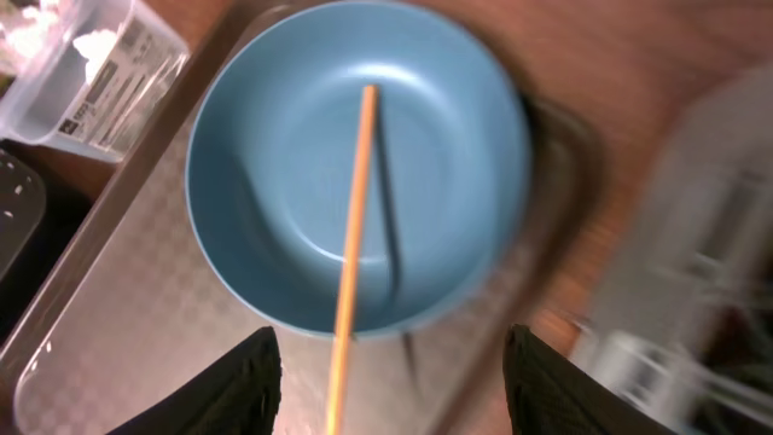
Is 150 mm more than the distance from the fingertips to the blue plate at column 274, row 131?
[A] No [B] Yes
A

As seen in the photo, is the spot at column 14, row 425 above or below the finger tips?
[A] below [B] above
A

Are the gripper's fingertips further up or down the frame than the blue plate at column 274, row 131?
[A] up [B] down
B

